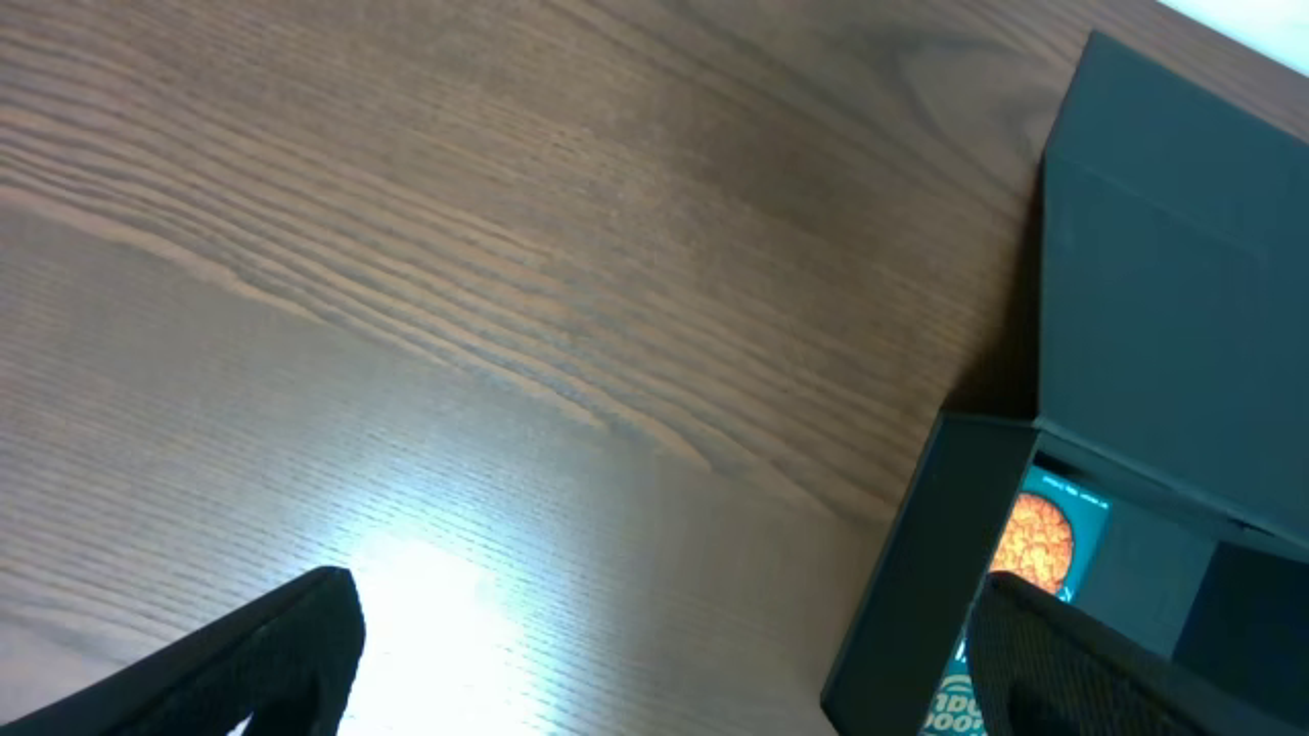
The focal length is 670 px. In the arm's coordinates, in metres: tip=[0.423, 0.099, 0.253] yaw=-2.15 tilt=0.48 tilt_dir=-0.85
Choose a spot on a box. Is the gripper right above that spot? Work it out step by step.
Box: at (1160, 420)
Where the gripper would land: (588, 435)
Offset right in the image: about 0.274 m
Offset up in the image: about 0.013 m
Image right, in the arm's axes = (cos(yaw), sin(yaw)) = (cos(-2.15), sin(-2.15)) = (-0.547, -0.837)
Image up, in the arm's axes = (-sin(yaw), cos(yaw)) = (0.837, -0.547)
Move = offset right * image right + offset up * image up = 0.274 * (-0.547, -0.837) + 0.013 * (0.837, -0.547) = (-0.139, -0.236) m
Goal = tip + move = (0.423, 0.099) + (-0.139, -0.236) = (0.284, -0.137) m
Distance to move = sqrt((-0.139)^2 + (-0.236)^2) = 0.274 m
Lined up (within 0.02 m)? 0.274 >= 0.02, so no
